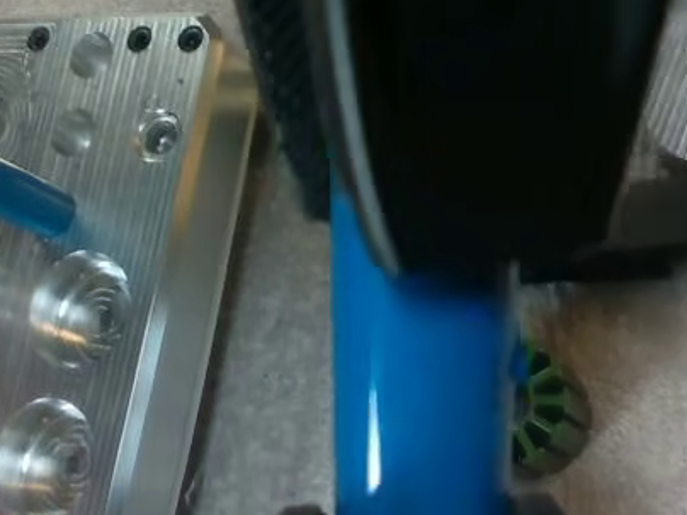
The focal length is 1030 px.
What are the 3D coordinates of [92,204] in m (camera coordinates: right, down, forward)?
(-0.086, -0.018, 0.359)

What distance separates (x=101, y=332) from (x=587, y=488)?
16.5cm

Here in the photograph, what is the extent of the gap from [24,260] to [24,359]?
0.114 ft

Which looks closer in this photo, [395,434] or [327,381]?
[395,434]

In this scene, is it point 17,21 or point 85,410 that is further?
point 17,21

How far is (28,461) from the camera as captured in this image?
0.341 metres

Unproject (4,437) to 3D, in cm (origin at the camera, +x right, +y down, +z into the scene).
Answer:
(-11.1, 5.9, 34.7)

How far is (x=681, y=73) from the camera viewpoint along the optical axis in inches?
12.93

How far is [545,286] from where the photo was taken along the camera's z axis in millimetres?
349

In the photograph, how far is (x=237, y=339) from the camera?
385mm

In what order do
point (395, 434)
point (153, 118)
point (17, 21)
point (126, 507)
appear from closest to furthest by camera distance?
point (395, 434) < point (126, 507) < point (153, 118) < point (17, 21)

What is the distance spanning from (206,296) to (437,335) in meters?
0.291

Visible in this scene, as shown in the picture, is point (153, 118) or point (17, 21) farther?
point (17, 21)

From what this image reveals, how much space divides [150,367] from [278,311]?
61 millimetres

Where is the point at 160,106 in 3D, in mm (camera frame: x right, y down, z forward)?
(-63, -52, 359)

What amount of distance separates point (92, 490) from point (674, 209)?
0.199 meters

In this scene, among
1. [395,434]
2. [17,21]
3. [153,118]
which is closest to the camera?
[395,434]

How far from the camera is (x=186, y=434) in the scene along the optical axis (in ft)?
1.177

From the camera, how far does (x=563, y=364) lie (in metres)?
0.311

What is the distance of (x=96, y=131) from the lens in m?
0.366

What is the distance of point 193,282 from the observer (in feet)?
1.166

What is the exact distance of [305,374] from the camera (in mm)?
370

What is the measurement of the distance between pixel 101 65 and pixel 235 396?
0.128 metres
